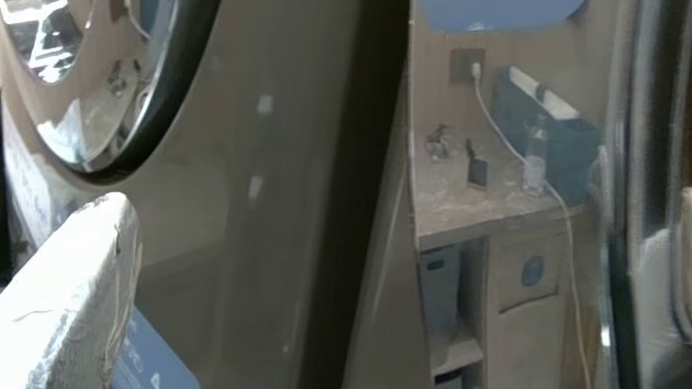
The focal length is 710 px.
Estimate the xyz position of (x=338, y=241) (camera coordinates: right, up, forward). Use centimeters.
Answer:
(-0.4, -2.2, 32.6)

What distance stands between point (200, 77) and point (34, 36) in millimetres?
302

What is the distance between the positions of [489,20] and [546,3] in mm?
17

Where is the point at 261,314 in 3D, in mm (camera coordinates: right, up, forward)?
(-41, -58, 345)

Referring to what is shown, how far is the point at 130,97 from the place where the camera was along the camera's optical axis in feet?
1.301

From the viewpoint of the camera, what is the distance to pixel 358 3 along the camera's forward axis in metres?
0.285

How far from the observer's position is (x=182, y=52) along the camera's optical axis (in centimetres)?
35.0

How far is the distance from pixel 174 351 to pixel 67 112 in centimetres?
19.2

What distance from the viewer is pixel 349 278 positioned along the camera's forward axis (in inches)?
13.27

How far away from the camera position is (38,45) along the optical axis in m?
0.565

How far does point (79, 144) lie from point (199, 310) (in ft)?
0.559

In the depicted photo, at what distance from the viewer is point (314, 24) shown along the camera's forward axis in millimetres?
295

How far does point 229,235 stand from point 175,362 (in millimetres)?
100

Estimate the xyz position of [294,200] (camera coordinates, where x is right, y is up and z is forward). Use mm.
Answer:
(-23, -3, 319)

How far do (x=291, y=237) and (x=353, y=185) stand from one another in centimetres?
3.7

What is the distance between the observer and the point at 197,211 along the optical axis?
35.9 cm

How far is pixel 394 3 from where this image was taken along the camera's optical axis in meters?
0.284

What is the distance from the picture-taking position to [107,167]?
1.419 ft
